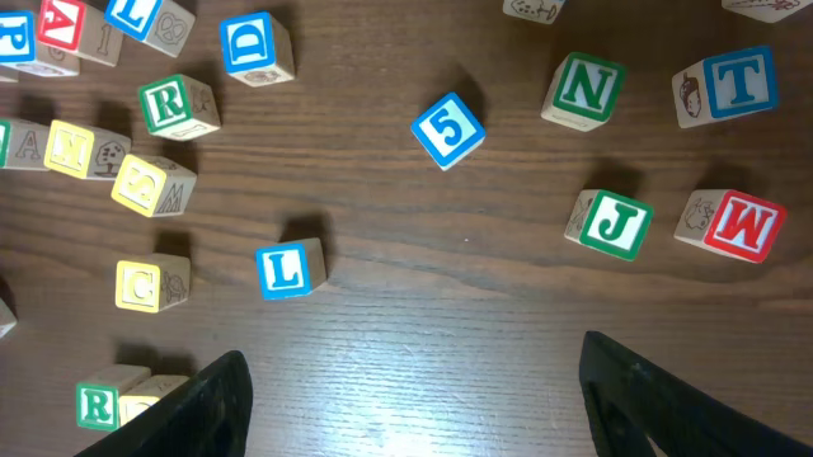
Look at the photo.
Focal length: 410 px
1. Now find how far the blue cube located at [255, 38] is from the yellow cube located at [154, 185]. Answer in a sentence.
It comes to 4.2 in.
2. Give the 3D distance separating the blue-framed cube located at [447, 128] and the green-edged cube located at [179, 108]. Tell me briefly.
roughly 6.1 in
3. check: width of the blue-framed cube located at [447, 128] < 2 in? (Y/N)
Y.
